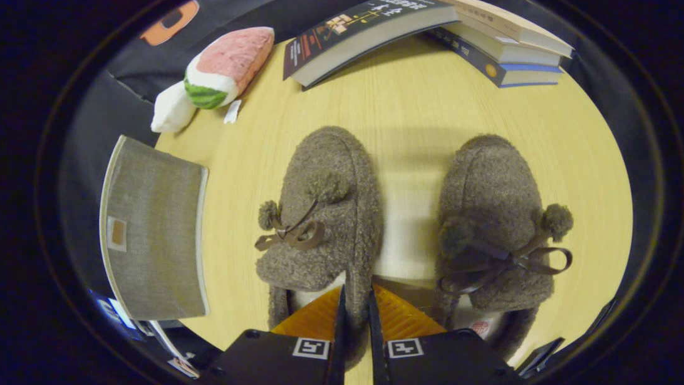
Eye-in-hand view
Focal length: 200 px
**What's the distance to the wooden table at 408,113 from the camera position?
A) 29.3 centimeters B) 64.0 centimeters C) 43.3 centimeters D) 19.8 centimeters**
D

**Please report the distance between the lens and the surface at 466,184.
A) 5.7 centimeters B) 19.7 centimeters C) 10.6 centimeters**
C

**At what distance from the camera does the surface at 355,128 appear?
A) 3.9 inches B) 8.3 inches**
B

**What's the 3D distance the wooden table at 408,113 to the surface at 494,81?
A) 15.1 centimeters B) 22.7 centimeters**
A

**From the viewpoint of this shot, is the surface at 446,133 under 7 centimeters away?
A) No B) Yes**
A

